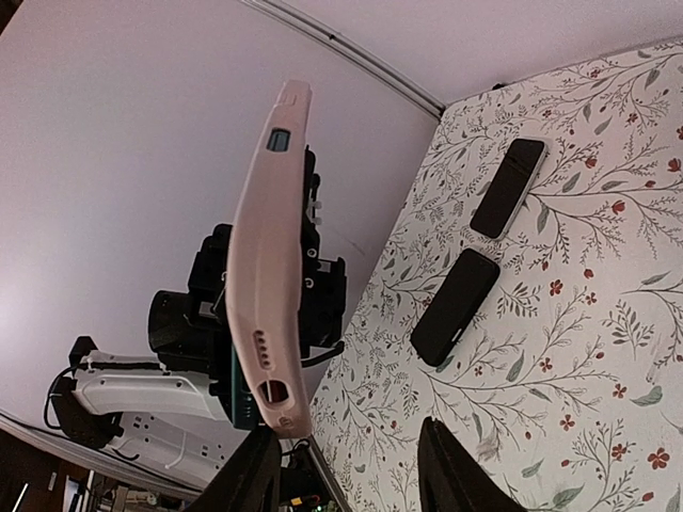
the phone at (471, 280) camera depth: 427 mm.
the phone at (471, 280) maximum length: 151 mm.
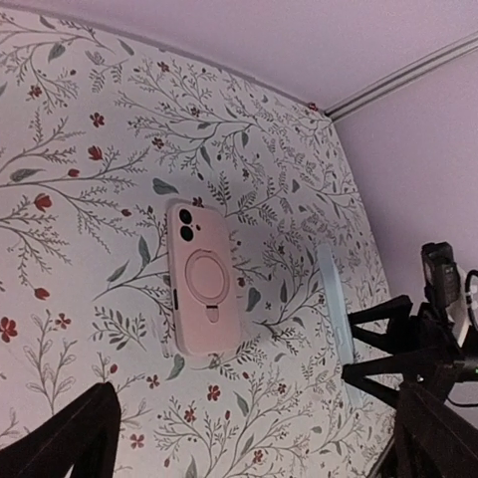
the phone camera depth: 330 mm.
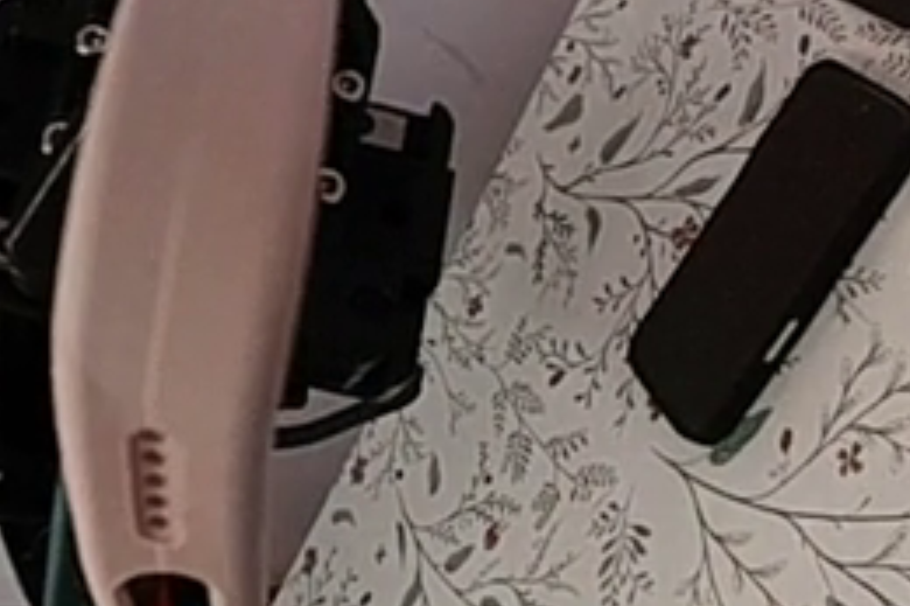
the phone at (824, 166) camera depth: 429 mm.
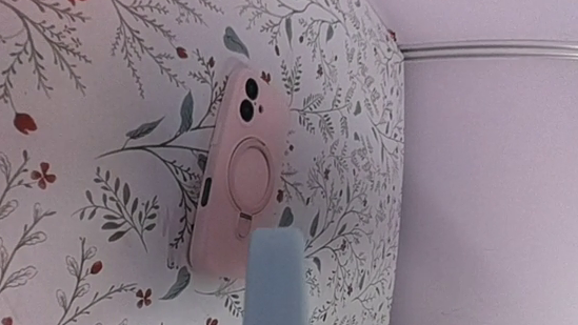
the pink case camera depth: 251 mm.
